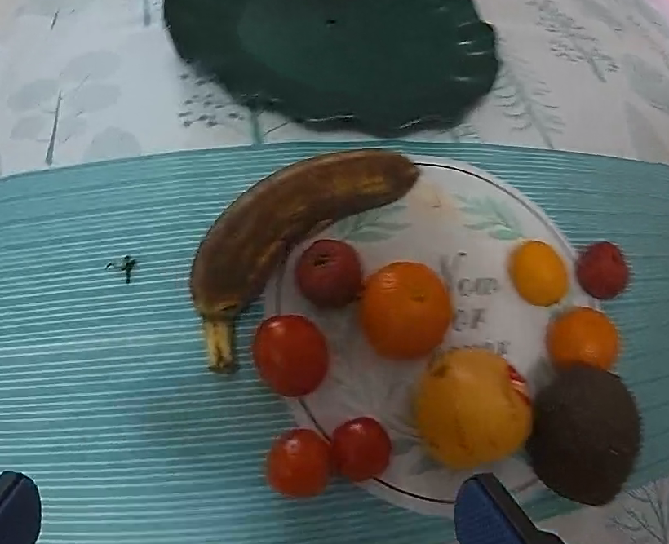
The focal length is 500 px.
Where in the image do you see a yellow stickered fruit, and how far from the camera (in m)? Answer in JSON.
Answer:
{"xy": [474, 408], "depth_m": 0.190}

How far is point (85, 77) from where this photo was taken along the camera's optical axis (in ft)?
0.976

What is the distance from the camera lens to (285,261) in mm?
257

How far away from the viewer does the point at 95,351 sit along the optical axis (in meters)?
0.220

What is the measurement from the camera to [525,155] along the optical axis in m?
0.326

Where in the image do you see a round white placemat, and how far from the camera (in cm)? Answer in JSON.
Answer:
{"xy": [480, 209], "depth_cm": 29.7}

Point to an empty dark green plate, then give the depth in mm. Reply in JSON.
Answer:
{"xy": [330, 28], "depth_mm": 340}

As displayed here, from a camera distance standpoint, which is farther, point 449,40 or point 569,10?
point 569,10

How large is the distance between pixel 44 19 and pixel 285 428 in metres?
0.367

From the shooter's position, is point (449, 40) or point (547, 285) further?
point (449, 40)

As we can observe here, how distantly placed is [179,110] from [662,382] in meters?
0.352

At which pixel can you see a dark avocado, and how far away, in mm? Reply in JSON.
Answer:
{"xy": [582, 436], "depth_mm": 195}

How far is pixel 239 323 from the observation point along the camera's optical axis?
0.238 meters

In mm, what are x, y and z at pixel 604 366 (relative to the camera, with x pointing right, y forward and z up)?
(145, 236, -44)

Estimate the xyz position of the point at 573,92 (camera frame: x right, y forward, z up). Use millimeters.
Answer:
(207, 375, 155)

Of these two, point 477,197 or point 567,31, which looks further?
point 567,31

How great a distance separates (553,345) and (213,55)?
0.869 ft

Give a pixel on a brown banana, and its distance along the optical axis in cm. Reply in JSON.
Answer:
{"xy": [293, 215], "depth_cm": 23.7}

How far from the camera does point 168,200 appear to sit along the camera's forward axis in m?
0.263

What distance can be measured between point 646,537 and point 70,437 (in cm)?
32.6

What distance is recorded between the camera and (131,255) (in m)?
0.245

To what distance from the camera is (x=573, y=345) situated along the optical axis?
23.9 cm
